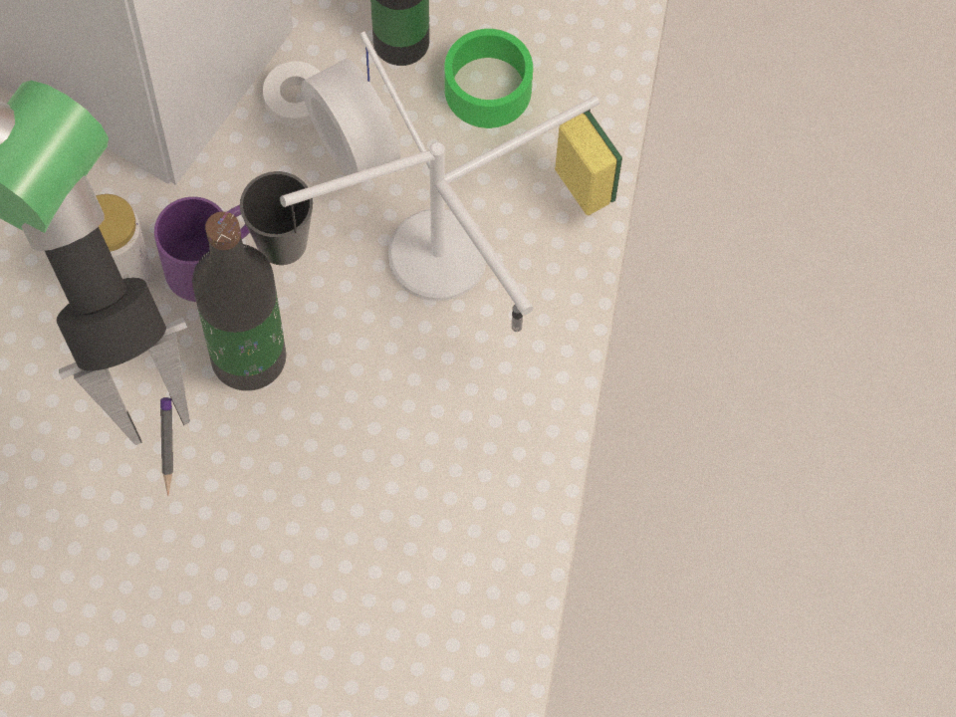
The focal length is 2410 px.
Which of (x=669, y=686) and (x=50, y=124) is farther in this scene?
(x=669, y=686)

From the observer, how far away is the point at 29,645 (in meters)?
2.302

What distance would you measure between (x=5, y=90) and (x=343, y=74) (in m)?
0.398

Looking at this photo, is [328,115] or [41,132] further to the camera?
[328,115]

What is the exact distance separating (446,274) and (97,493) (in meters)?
0.412

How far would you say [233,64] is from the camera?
2455 mm

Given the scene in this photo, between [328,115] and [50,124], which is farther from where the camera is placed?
[328,115]

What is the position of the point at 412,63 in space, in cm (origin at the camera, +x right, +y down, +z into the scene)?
(-6.9, -31.2, 254.6)

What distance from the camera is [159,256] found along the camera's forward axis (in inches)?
94.16

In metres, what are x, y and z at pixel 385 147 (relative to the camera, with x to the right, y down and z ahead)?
(-0.091, -0.207, 2.370)

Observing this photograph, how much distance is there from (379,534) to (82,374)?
407 millimetres

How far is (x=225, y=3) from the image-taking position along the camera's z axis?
2.349m

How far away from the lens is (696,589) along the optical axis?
10.412ft

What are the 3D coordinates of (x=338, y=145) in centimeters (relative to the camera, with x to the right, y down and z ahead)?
(-14.1, -21.5, 243.6)

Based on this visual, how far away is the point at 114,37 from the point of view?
2.237 metres

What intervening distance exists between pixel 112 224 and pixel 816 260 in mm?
1317

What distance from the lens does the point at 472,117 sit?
2.502m

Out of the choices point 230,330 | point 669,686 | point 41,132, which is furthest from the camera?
point 669,686

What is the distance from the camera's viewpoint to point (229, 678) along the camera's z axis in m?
2.292

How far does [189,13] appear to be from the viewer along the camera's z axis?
2281 millimetres

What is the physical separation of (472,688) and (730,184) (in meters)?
1.292

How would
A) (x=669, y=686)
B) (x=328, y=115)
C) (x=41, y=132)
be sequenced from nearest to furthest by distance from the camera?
1. (x=41, y=132)
2. (x=328, y=115)
3. (x=669, y=686)

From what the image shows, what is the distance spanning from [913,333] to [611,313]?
991mm
